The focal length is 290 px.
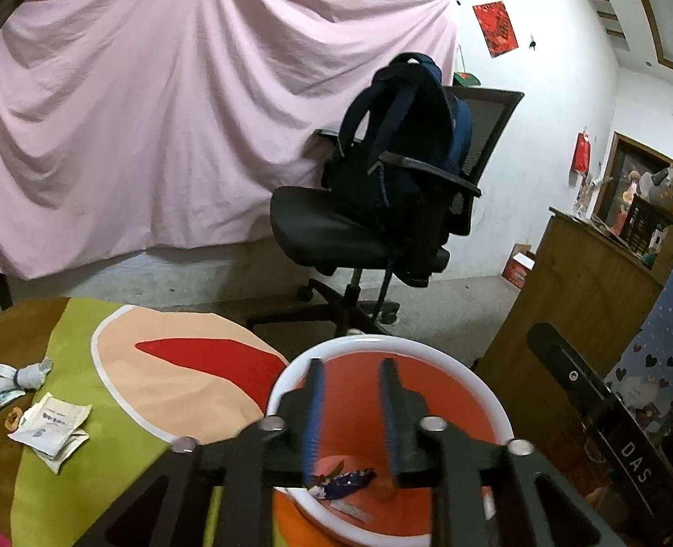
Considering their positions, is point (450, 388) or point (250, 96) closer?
point (450, 388)

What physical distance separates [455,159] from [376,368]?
0.510 m

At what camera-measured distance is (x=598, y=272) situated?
529mm

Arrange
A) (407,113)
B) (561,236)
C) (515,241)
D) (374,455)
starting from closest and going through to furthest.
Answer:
(374,455) < (407,113) < (561,236) < (515,241)

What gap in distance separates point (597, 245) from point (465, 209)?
15.32 inches

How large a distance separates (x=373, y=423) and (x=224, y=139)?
2.991ft

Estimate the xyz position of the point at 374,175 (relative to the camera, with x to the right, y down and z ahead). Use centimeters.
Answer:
(8.3, -22.2, 63.3)

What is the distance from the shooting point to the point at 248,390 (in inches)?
9.58

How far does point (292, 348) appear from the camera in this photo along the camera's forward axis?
3.373 feet

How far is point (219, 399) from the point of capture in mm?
210

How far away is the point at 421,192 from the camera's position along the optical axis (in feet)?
1.806

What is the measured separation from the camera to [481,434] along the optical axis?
0.968 feet

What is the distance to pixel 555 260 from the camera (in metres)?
0.657

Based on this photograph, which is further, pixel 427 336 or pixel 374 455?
pixel 427 336

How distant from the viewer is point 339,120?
0.965 m

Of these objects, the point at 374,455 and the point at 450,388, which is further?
the point at 374,455

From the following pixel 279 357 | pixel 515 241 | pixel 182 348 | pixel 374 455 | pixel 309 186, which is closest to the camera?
pixel 182 348

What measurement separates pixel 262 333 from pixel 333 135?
74.7 centimetres

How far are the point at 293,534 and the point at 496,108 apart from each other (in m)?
0.886

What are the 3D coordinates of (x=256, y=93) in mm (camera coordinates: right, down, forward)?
(-267, -593, 806)

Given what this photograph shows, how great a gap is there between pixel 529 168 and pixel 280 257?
1.796 m

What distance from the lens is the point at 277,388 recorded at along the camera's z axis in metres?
0.282

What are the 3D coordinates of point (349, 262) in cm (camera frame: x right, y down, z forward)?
(2.7, -2.4, 61.3)
